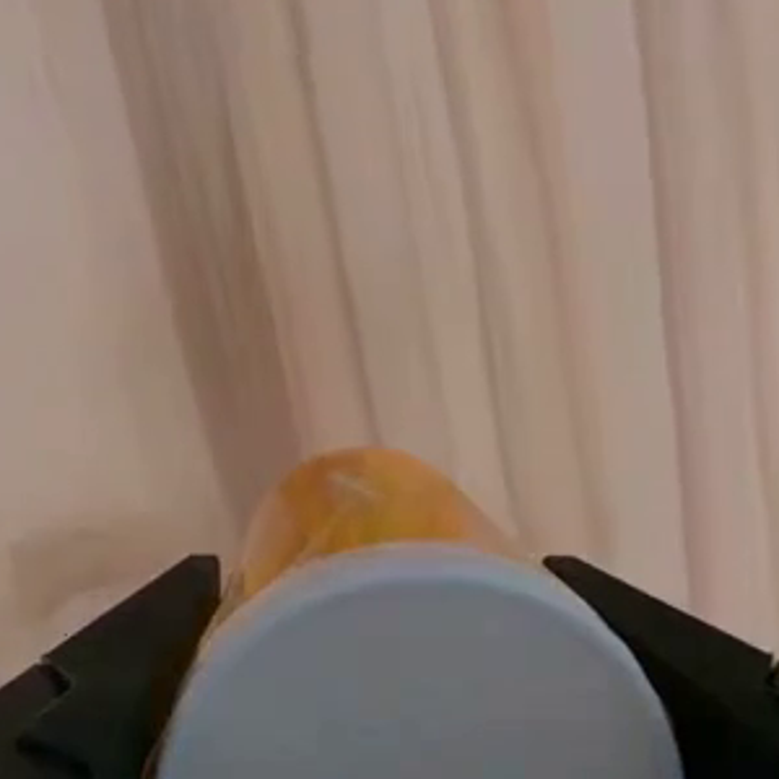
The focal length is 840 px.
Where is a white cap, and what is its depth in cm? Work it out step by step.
Location: (424, 762)
Edges: (170, 724), (668, 724)
Apparent size = 668 − 170 = 498 px
Real size ≈ 4.5 cm
Depth = focal length × real size ÷ apparent size = 840 × 4.5 ÷ 498 = 7.6 cm
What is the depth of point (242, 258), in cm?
24.5
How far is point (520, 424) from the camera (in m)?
0.264
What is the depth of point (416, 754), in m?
0.074
